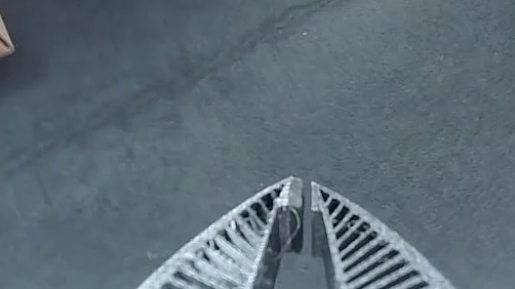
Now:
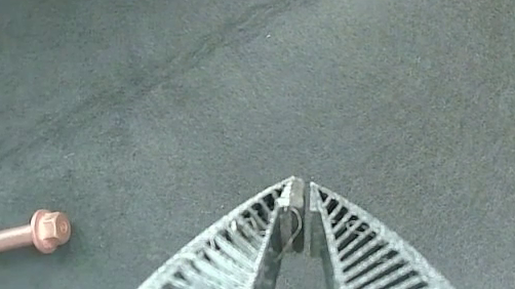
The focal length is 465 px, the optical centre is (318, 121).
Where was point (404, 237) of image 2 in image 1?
[425, 216]
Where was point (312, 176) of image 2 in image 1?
[342, 160]
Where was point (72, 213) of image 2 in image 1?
[132, 186]
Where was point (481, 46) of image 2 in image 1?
[501, 46]
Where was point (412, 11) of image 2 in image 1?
[437, 13]
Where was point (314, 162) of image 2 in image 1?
[344, 148]
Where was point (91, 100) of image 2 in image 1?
[148, 88]
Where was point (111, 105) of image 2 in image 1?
[165, 92]
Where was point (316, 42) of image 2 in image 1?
[347, 40]
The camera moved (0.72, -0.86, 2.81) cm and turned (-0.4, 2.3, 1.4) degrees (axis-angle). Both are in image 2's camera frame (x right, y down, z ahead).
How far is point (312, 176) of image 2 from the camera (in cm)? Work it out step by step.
Same point in image 1: (342, 160)
Lens distortion: small
With the camera's turn undone = (342, 160) rotated by (0.4, -2.3, -1.4) degrees = (324, 156)
Shift in y = 156 - 176 = -20 px
Pixels from centre = 156 - 121 = 35 px
Depth = (focal length × move down - pixels from centre × move ahead) / shift = (465 × (-0.86) - 35 × 2.81) / (-20) = (-399.9 - 98.35) / (-20) = -498.25 / (-20) = 24.9 cm
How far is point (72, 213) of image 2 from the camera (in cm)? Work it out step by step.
Same point in image 1: (132, 186)
Lens distortion: small
With the camera's turn undone = (132, 186) rotated by (0.4, -2.3, -1.4) degrees = (112, 189)
Shift in x = 112 - 72 = 40 px
Pixels from centre = 112 - 318 = -206 px
Depth = (focal length × move right - pixels from centre × move ahead) / shift = (465 × 0.72 - (-206) × 2.81) / 40 = (334.8 - (-578.86)) / 40 = 913.66 / 40 = 22.8 cm
